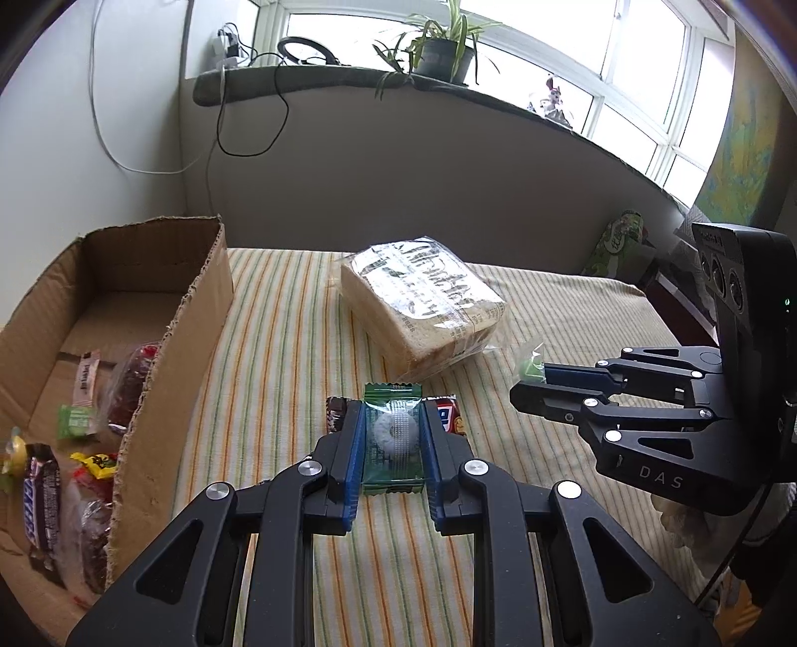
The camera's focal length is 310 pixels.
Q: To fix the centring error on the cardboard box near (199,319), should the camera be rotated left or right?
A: Left
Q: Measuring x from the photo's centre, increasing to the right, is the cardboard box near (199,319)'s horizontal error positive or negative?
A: Negative
